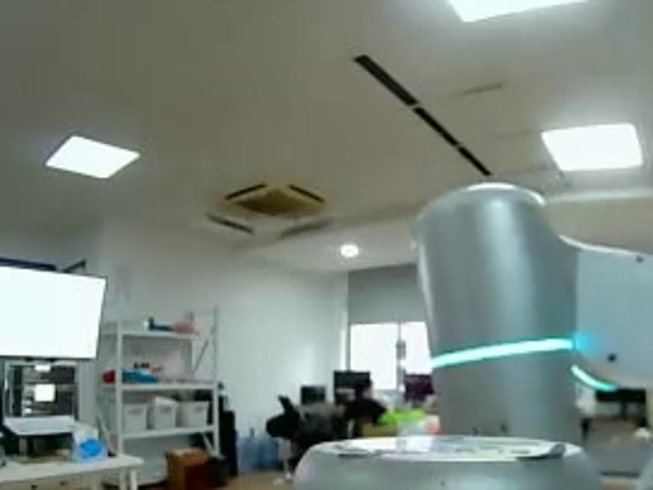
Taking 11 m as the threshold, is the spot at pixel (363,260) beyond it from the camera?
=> no
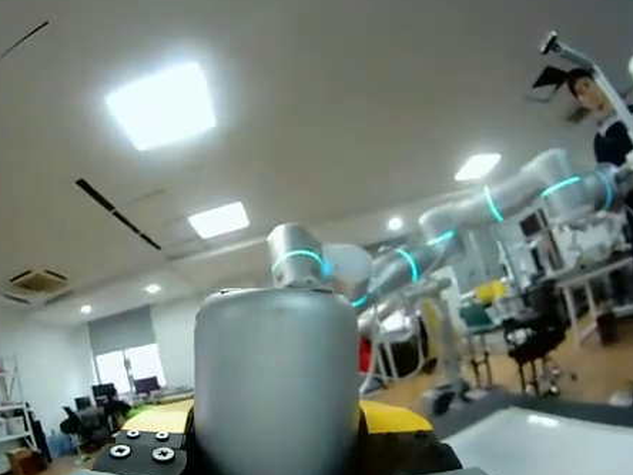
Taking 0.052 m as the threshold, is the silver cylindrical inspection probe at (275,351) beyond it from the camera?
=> yes
